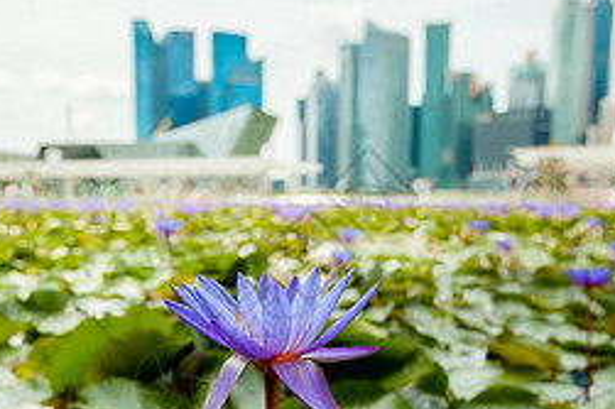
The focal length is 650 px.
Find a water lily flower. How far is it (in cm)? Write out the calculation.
Pixel: (273, 336)
Edge pixels: (167, 304), (376, 351)
Apparent span = √((376 − 167)² + (351 − 304)²) = 214 px
True span ≈ 11.0 cm
Distance from the camera = focal length × true span / apparent span = 650 × 11.0 / 214 = 33.4 cm
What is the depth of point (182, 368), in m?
0.71
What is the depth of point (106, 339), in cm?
69.5
